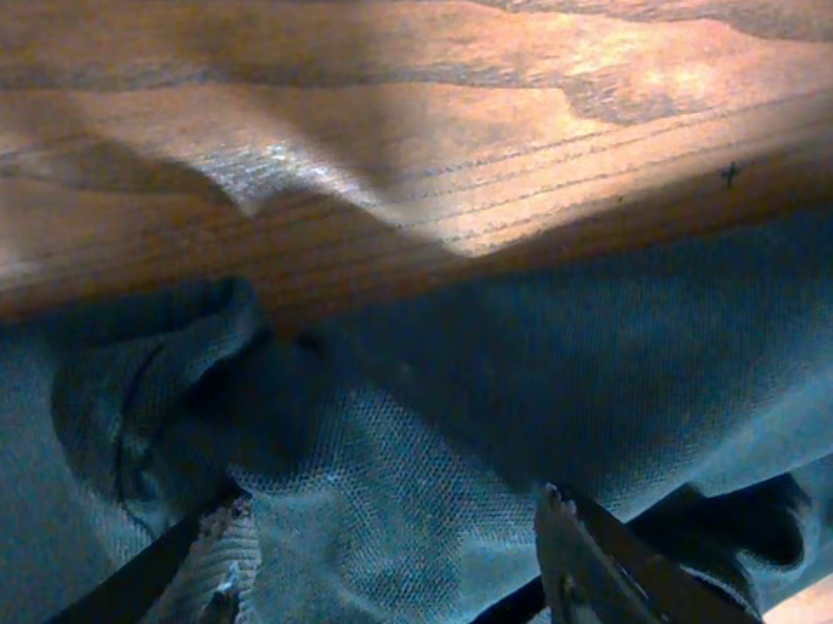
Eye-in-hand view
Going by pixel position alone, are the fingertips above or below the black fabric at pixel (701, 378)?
In the image, the fingertips are below the black fabric at pixel (701, 378).

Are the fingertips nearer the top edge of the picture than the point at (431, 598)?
Yes.

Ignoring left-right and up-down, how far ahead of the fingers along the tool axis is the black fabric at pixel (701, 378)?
3.5 centimeters in the pointing direction.

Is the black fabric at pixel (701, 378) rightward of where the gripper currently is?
yes

